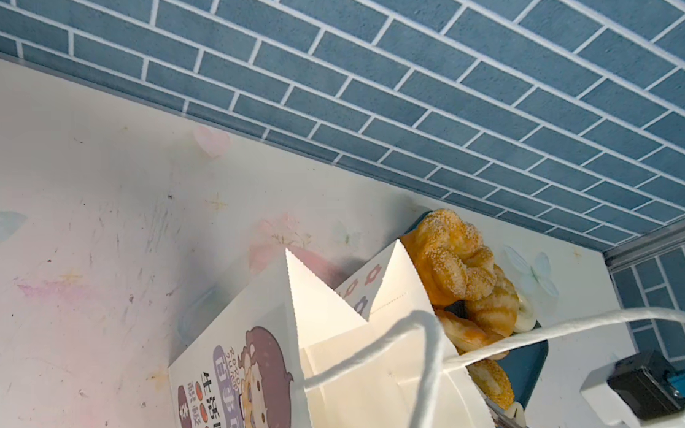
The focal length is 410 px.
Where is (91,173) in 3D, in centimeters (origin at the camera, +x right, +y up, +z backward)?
(-30.7, 4.8, -46.0)

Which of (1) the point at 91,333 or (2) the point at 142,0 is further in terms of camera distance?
(2) the point at 142,0

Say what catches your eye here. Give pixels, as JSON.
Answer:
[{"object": "cartoon girl", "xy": [264, 385]}, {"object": "paper bag", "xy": [379, 403]}]

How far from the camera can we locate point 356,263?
63.1 cm

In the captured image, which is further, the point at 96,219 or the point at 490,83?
the point at 490,83

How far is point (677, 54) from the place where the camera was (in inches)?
24.05

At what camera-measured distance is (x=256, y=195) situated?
0.584 m

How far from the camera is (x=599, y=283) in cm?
93.8

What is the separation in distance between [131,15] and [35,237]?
275 mm

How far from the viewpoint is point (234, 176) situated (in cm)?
57.4

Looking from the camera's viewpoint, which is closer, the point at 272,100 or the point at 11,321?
the point at 11,321

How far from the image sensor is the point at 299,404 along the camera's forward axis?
168 millimetres

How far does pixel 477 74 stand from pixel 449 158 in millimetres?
150

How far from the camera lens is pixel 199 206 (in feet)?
1.714

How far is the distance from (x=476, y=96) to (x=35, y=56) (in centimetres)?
59.8

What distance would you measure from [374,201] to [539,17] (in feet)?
0.969

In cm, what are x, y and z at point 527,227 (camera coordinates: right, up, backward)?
(34.6, -3.1, -90.6)

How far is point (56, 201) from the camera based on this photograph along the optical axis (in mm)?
420
